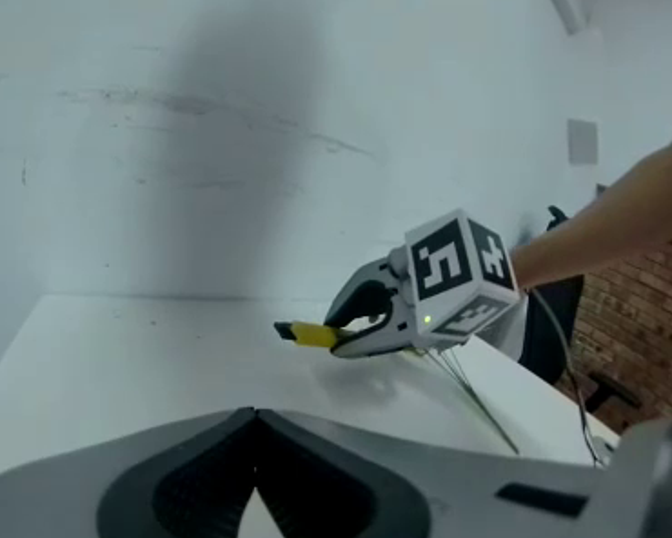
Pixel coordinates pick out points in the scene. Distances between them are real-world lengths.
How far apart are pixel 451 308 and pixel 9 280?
1.751 ft

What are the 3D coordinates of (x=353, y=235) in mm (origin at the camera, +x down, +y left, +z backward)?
(-65, -34, -540)

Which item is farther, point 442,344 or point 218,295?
point 218,295

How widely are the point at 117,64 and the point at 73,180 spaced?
166 mm

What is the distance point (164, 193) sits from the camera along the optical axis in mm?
320

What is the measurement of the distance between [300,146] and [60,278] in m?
0.421

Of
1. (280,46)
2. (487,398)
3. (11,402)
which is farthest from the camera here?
(487,398)

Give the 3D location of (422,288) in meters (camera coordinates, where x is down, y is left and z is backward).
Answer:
(0.016, -0.072, -0.235)

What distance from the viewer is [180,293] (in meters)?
0.377

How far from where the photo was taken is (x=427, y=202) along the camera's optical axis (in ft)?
2.087

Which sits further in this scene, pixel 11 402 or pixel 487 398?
pixel 487 398

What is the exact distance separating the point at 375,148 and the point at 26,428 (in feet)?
2.012

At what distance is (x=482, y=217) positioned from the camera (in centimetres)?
80.8

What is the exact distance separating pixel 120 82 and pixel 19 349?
0.351 metres

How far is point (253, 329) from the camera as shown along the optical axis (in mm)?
371

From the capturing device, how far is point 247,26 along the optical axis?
12.00 inches

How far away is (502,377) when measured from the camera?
468mm

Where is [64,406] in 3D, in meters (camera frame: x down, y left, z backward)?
(0.122, 0.222, -0.143)

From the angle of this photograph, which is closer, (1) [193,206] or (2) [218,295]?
(1) [193,206]

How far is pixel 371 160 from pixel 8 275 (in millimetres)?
632

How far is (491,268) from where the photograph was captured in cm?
20.7

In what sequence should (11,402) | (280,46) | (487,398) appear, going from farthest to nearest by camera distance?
(487,398) → (280,46) → (11,402)

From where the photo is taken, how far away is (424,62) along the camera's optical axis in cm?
50.5
